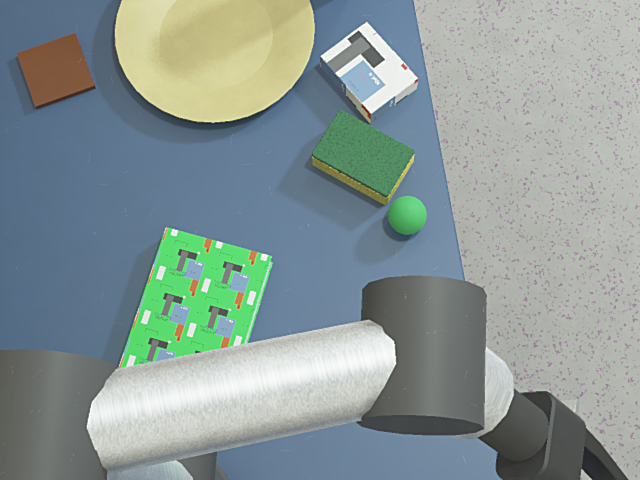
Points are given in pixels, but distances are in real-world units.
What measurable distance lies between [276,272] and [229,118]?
187 mm

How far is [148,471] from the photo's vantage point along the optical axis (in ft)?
3.32

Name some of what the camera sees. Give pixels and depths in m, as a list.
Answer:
- ball [407, 215]: 1.404 m
- tile [56, 71]: 1.496 m

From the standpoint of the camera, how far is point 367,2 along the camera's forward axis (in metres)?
1.53

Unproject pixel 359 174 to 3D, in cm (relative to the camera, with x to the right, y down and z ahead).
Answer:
(4.4, -7.3, 142.8)

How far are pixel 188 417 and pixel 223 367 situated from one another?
42 mm

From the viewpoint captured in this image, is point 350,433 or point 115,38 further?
point 115,38

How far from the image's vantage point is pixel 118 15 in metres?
1.50

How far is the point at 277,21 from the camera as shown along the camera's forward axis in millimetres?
1514

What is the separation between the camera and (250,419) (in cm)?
85.8

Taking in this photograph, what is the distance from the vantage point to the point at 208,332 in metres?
1.39

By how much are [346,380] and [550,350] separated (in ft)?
5.08

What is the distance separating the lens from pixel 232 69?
1.50 m

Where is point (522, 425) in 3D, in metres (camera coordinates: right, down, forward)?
(0.154, 0.141, 0.971)

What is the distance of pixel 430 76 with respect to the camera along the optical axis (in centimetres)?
252.6

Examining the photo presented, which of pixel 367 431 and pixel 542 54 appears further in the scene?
pixel 542 54

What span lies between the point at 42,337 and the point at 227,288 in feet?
0.70

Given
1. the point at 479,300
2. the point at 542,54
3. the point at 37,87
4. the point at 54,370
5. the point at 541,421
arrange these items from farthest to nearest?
1. the point at 542,54
2. the point at 37,87
3. the point at 541,421
4. the point at 479,300
5. the point at 54,370
